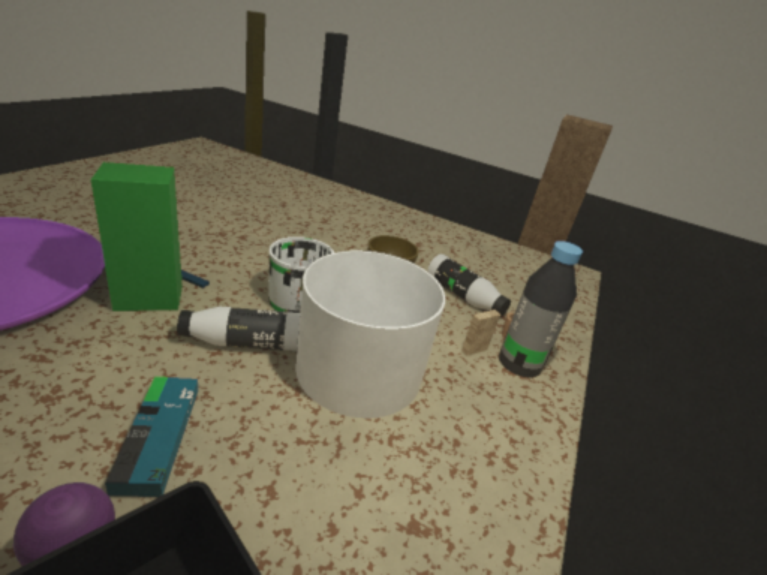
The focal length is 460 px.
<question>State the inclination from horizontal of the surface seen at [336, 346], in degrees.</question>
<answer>90°</answer>
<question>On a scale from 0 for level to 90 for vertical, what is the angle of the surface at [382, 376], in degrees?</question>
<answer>90°</answer>
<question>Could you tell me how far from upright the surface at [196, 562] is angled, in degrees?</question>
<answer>90°</answer>
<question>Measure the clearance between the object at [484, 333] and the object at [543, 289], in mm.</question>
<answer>15 mm</answer>
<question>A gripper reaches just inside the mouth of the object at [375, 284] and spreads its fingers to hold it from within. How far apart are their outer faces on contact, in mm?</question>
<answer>144 mm</answer>
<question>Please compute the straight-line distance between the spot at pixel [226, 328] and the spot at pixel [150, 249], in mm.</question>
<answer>128 mm</answer>
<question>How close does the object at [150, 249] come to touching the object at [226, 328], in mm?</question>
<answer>42 mm</answer>
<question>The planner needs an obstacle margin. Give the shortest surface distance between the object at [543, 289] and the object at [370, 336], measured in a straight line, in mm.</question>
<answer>114 mm</answer>
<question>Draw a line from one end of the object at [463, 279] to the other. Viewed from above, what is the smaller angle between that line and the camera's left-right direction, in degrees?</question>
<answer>47°</answer>
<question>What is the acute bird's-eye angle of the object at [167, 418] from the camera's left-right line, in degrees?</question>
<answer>85°</answer>
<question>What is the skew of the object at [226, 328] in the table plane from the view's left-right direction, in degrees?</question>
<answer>5°</answer>
